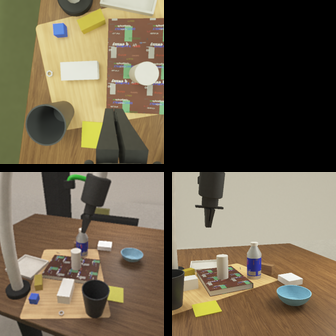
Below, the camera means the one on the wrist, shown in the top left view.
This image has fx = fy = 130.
Lateral offset direction of the cylinder near [144, 73] relative to the TCP: left or right? Tell me briefly.
=> Looks like right.
Lateral offset direction of the block near [79, 70] relative to the TCP: left or right? Tell me briefly.
=> Looks like left.
Lateral offset direction of the nut near [48, 72] relative to the TCP: left or right? Tell me briefly.
=> Looks like left.
